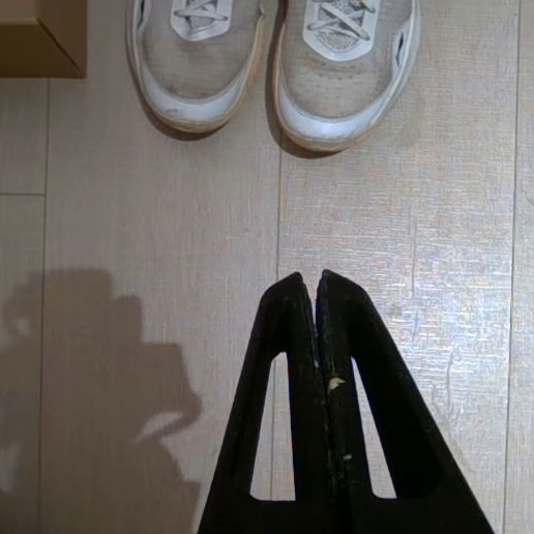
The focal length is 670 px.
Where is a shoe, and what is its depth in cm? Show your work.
Position in the image: (197, 16)
Opposite edges: (126, 33), (263, 39)
Size in pixels = √((263 - 126)² + (39 - 33)²) = 137 px
Actual size ≈ 11.2 cm
Depth = focal length × actual size / size in pixels = 670 × 11.2 / 137 = 54.8 cm
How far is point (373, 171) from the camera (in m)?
0.579
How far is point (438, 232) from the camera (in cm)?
57.9
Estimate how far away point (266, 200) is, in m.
0.582
